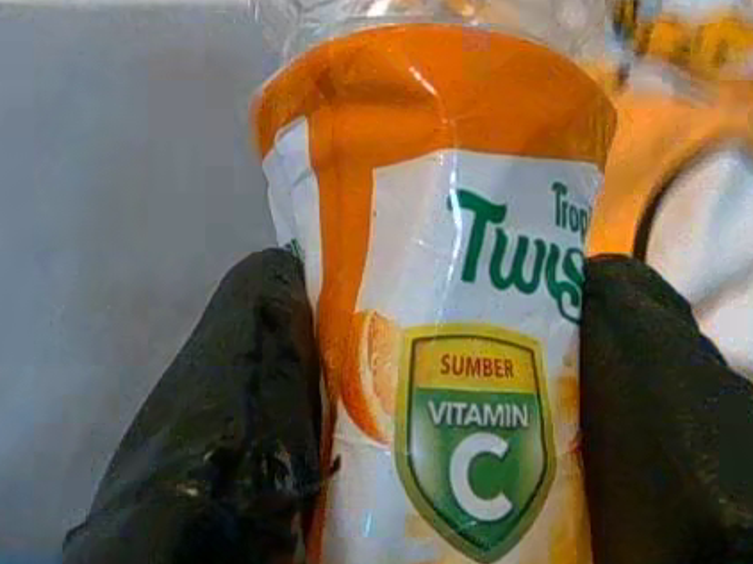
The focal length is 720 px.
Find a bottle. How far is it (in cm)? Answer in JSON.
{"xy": [434, 129], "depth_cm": 7.8}
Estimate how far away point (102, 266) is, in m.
0.178
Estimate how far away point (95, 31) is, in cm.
24.2
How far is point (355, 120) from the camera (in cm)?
8.1
